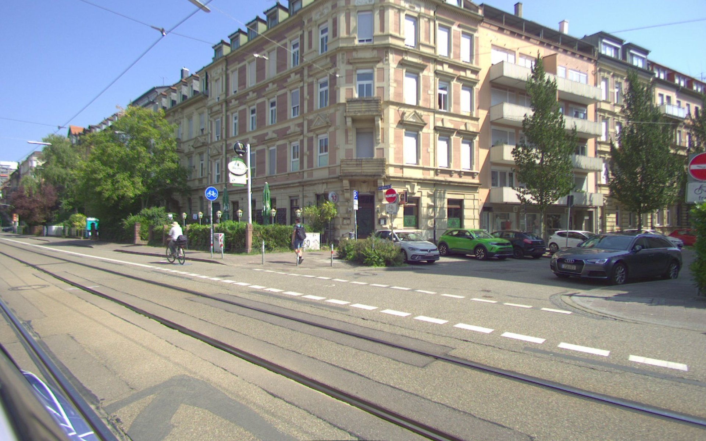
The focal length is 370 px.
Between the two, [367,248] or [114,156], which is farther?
[114,156]

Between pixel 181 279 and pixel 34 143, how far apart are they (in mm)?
32604

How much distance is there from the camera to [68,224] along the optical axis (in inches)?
1830

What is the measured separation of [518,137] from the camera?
88.7ft

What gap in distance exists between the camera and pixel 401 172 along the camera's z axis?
22.2 metres

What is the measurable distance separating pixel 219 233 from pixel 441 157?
14437mm

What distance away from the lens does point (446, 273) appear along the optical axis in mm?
12750

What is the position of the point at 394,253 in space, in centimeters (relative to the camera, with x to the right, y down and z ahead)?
(182, 127, 1423)

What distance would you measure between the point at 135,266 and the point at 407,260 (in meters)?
10.9

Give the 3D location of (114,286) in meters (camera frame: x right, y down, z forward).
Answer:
(-5.92, 1.65, 9.31)

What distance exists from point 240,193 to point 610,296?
26.4 m

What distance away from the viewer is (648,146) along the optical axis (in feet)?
83.0

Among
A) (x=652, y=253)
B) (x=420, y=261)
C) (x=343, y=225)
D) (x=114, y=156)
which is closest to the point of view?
(x=652, y=253)

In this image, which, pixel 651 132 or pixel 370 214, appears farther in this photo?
pixel 651 132

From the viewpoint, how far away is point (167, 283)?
997 cm

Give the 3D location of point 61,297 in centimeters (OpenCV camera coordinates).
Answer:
(-610, 162, 783)

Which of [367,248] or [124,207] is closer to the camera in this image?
[367,248]

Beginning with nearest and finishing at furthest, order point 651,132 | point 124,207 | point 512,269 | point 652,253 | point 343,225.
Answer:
point 652,253, point 512,269, point 343,225, point 651,132, point 124,207

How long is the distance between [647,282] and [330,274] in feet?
30.3

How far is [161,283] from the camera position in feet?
32.5

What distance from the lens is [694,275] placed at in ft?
40.6

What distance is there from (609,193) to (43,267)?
128ft

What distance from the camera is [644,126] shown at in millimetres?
25552
